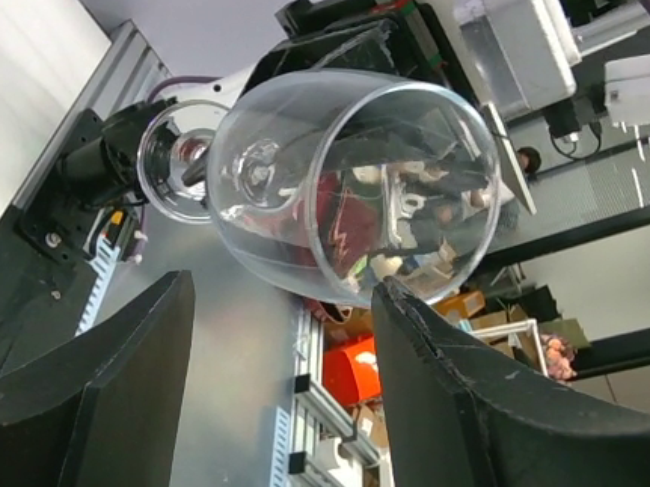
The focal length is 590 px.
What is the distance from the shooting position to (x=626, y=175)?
4968 mm

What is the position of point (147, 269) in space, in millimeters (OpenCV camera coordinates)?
(-204, 29, 662)

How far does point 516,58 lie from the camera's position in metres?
0.184

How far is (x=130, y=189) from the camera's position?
563 millimetres

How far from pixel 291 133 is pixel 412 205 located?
0.128ft

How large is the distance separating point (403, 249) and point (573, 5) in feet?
0.604

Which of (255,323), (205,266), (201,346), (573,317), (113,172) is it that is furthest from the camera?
(573,317)

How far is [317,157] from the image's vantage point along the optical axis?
0.148 m

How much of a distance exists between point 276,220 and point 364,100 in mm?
39

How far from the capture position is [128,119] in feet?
1.675

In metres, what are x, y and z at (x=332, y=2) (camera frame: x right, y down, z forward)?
(0.003, -0.109, 0.262)

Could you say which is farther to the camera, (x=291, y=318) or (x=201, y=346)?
(x=291, y=318)

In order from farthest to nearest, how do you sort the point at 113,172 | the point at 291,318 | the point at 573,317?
the point at 573,317
the point at 291,318
the point at 113,172

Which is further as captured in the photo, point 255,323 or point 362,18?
point 255,323

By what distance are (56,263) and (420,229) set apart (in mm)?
460

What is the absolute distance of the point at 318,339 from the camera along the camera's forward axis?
104.3 cm

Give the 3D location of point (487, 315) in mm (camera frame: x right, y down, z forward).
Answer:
(1192, 529, 4486)

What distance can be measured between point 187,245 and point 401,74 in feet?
1.899

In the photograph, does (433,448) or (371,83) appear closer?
(433,448)

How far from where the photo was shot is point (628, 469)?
4.7cm

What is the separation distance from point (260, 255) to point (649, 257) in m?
4.927

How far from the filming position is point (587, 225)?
189.99 inches

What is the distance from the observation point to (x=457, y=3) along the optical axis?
0.181 m
